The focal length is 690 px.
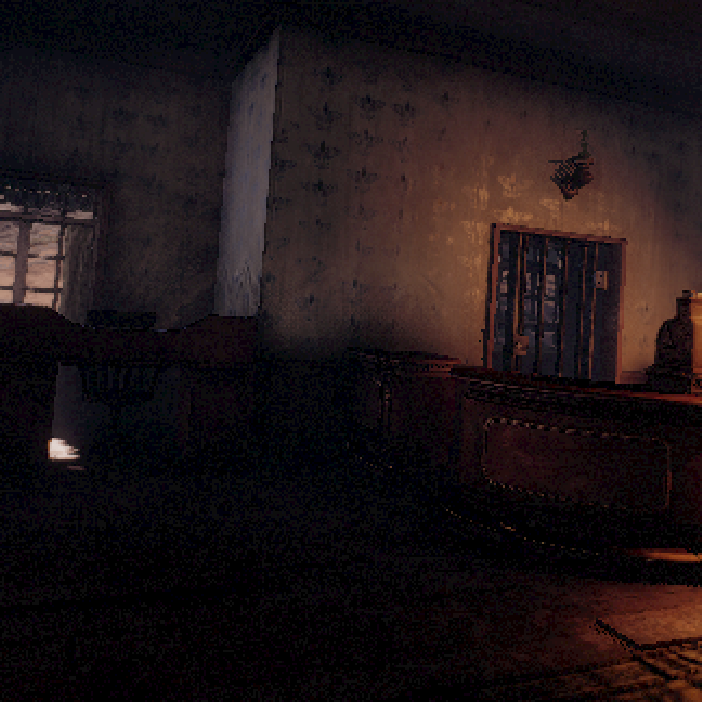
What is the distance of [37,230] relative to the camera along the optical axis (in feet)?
76.8

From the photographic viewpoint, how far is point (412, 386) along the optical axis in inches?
217

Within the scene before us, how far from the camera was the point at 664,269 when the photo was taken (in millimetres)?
7485

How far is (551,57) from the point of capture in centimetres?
653

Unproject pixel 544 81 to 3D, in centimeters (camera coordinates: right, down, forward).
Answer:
(197, -274, 668)

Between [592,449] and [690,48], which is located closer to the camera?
[592,449]

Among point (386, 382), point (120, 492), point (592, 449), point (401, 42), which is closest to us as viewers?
point (592, 449)

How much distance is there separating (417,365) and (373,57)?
9.26ft

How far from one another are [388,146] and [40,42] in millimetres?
3714

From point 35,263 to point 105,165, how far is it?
505 inches

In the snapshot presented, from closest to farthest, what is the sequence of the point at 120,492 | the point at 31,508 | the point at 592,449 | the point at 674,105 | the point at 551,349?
1. the point at 592,449
2. the point at 31,508
3. the point at 120,492
4. the point at 674,105
5. the point at 551,349

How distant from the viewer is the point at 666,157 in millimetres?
7377

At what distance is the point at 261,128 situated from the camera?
20.1 ft

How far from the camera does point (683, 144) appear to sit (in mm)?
7457

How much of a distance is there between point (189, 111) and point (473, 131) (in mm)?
3127

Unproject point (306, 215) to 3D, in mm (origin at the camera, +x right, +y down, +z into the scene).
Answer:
(-380, -1201, 5925)

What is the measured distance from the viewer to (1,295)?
1564 cm

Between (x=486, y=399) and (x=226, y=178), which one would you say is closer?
(x=486, y=399)

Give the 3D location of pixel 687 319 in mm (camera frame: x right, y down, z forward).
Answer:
(2013, -207, 4108)

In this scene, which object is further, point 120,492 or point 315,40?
point 315,40

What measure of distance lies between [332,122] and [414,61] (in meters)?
1.04

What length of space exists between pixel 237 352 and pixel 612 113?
4.71 metres

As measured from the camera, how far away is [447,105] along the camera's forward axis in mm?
6327
